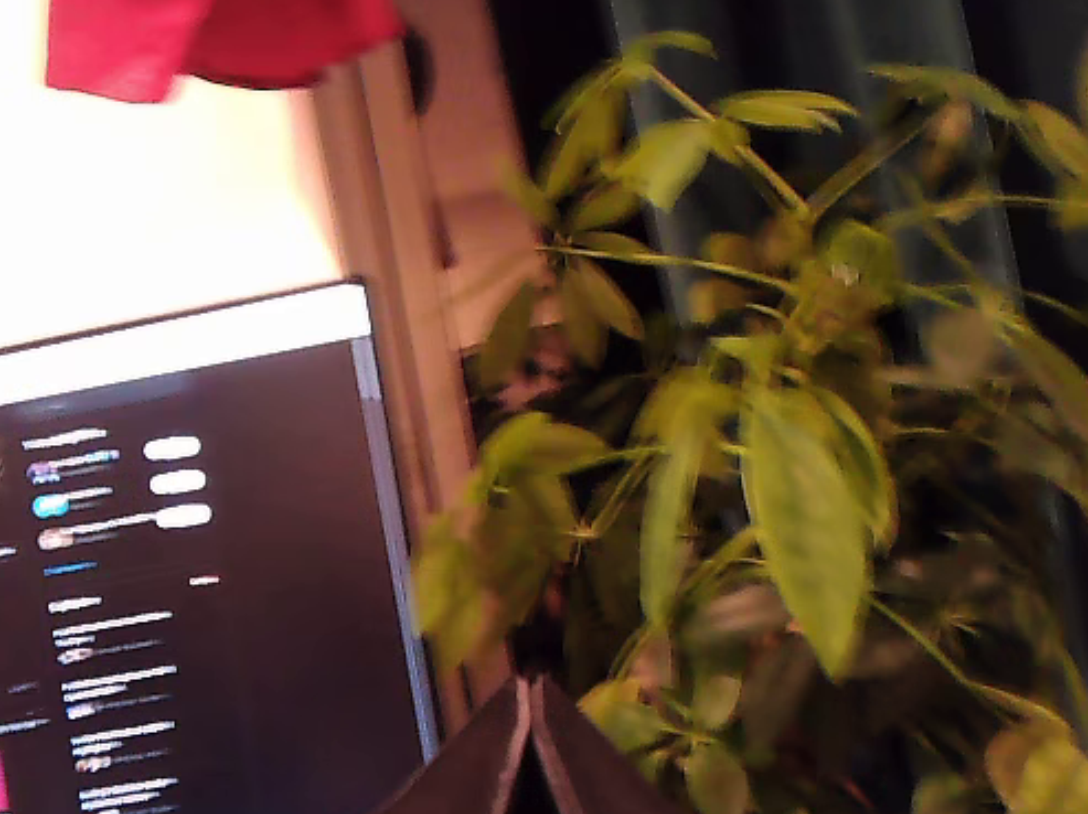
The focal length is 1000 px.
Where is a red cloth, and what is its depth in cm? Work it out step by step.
Pixel: (215, 14)
Edge pixels: (47, 31), (396, 31)
Size in pixels = 396 − 47 = 349 px
Actual size ≈ 18.9 cm
Depth = focal length × actual size ÷ size in pixels = 1000 × 18.9 ÷ 349 = 54.2 cm
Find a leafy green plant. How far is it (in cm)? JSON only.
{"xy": [786, 493], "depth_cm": 40.5}
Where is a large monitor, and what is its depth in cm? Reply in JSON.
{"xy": [104, 625], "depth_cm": 53.6}
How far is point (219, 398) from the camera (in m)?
0.530
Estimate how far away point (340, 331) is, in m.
0.522
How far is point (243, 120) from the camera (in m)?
0.573
